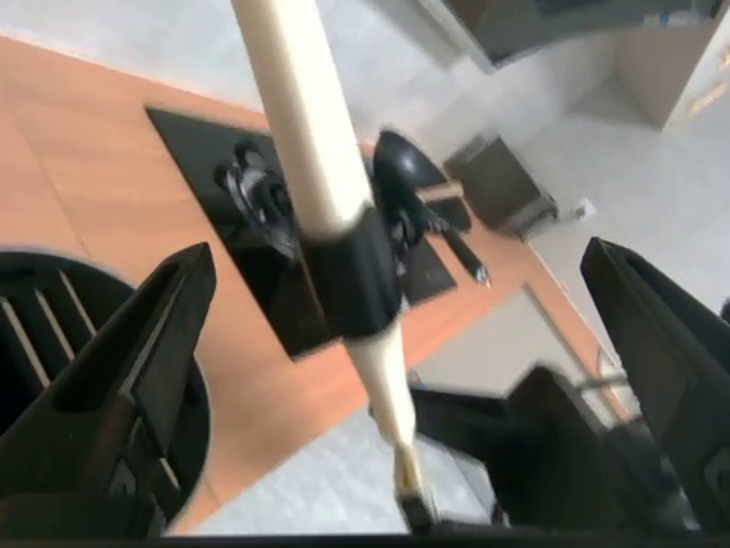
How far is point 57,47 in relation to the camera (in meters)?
0.66

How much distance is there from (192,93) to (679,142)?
1.88 m

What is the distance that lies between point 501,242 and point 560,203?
1.756ft

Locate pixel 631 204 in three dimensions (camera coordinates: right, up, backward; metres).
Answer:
(1.085, 0.283, -1.983)

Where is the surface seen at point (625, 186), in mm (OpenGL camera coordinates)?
(1065, 359, -1992)

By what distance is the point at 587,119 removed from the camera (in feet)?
6.71

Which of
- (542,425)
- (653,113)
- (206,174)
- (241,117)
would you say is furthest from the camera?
(653,113)

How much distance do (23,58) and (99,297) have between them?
50.4 centimetres

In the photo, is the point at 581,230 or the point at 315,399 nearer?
the point at 315,399

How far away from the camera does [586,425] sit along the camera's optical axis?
178 mm

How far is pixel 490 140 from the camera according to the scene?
1.91 m

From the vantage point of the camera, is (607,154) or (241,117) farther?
(607,154)

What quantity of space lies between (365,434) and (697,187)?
1.59m

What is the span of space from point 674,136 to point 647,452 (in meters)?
2.15

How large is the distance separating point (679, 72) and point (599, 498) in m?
1.61

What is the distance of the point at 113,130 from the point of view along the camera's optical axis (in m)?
0.62

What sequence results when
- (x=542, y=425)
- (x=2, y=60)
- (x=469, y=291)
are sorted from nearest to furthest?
(x=542, y=425)
(x=2, y=60)
(x=469, y=291)

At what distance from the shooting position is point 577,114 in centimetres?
206.1

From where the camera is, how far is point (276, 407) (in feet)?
1.91

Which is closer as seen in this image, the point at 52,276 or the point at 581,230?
the point at 52,276

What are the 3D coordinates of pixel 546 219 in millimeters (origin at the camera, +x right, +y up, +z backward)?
(715, 214, -1929)

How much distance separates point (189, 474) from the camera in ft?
0.73

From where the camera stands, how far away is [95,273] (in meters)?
0.23
